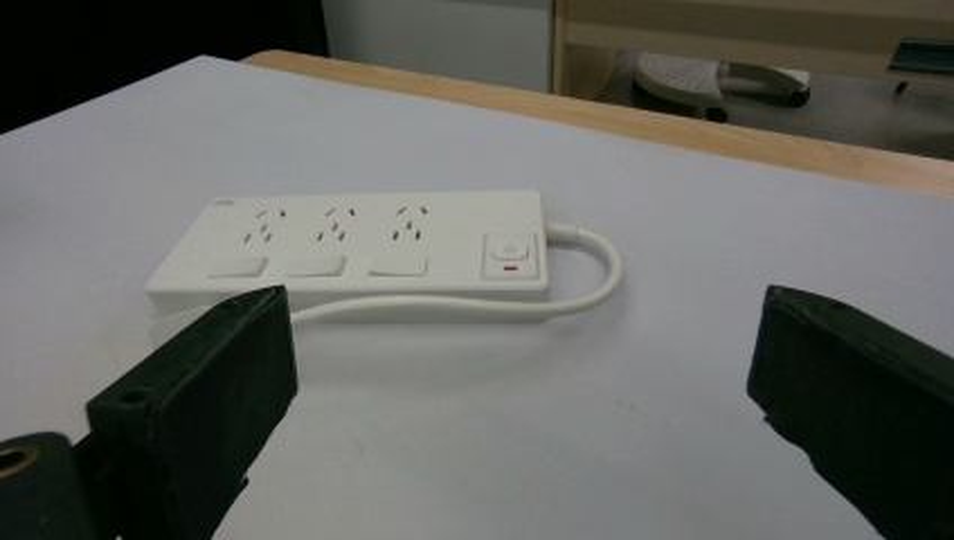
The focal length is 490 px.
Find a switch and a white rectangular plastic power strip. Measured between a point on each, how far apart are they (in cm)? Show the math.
Switch: at (246, 266), depth ≈ 26.1 cm
White rectangular plastic power strip: at (446, 244), depth ≈ 26.5 cm
Gap in the image plane ≈ 10.8 cm
Depth gap = 26.5 - 26.1 = 0.4 cm
Straight-line distance = sqrt(gap in the image plane^2 + depth gap^2) = sqrt(10.8^2 + 0.4^2) = 10.8 cm
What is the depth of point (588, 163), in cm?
36.3
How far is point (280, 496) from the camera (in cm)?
19.3
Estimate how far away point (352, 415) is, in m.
0.22
